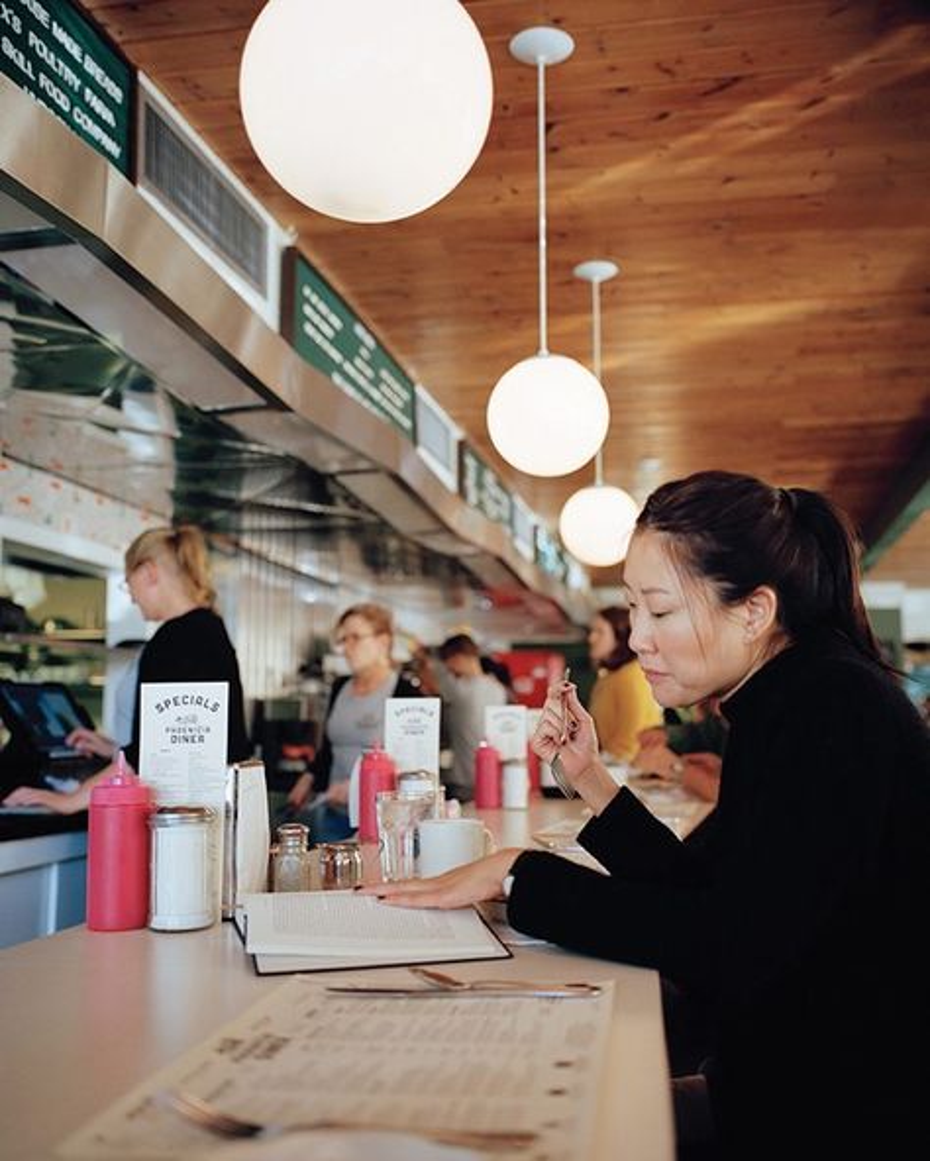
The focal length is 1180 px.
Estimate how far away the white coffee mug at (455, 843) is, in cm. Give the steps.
Edge pixels: (417, 846), (493, 846)
True size ≈ 11.5 cm
Size in the image = 493 - 417 = 76 px
Depth = focal length × true size / size in the image = 1180 × 11.5 / 76 = 178.6 cm
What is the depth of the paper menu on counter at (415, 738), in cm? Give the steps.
Edge pixels: (412, 697), (412, 772)
True size ≈ 16.6 cm
Size in the image = 772 - 697 = 75 px
Depth = focal length × true size / size in the image = 1180 × 16.6 / 75 = 261.2 cm
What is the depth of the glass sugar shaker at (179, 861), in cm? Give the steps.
Edge pixels: (186, 806), (183, 932)
True size ≈ 16.2 cm
Size in the image = √((186 - 183)² + (932 - 806)²) = 126 px
Depth = focal length × true size / size in the image = 1180 × 16.2 / 126 = 151.7 cm
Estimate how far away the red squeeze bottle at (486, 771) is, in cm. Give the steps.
Edge pixels: (487, 742), (487, 811)
True size ≈ 19.5 cm
Size in the image = 811 - 742 = 69 px
Depth = focal length × true size / size in the image = 1180 × 19.5 / 69 = 333.5 cm
